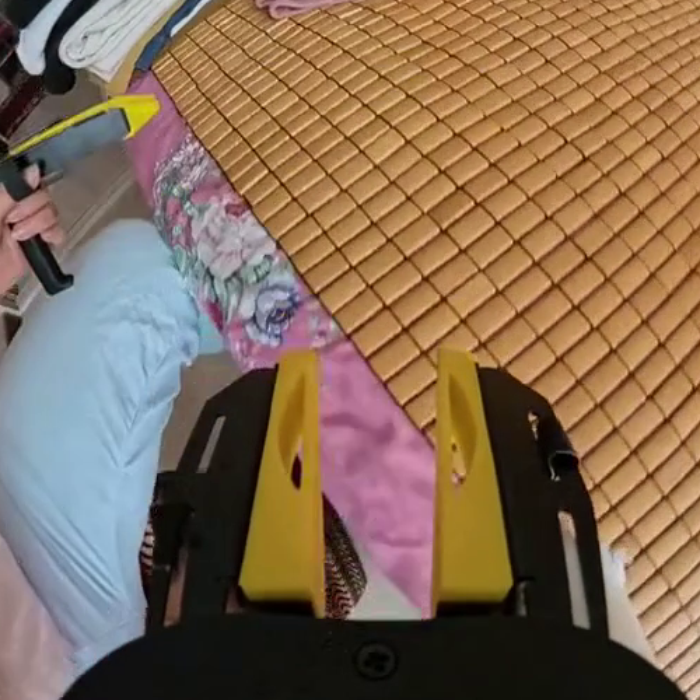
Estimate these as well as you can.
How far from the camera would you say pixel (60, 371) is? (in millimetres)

315

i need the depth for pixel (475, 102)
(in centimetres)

31.1

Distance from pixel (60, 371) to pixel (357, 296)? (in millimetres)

285

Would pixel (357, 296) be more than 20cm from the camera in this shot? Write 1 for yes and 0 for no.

1

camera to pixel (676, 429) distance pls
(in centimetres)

22.2

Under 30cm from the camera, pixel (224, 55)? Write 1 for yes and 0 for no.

0

